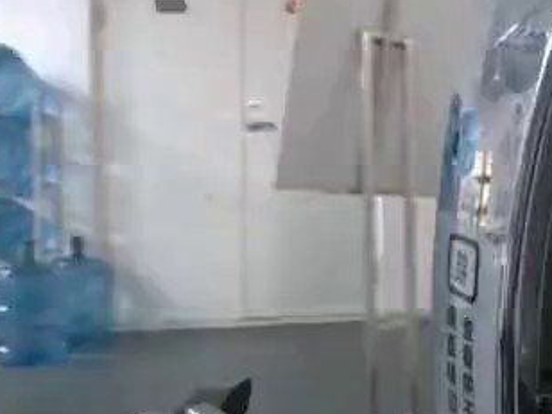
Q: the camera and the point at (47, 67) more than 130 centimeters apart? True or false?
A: True
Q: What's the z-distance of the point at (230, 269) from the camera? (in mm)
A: 3248 millimeters
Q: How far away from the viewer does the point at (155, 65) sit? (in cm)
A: 327.3 centimeters
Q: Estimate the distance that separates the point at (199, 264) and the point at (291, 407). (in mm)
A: 1549 millimeters
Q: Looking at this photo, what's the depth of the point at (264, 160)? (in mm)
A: 3280 millimeters
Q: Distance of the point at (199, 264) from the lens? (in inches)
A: 128.0 inches
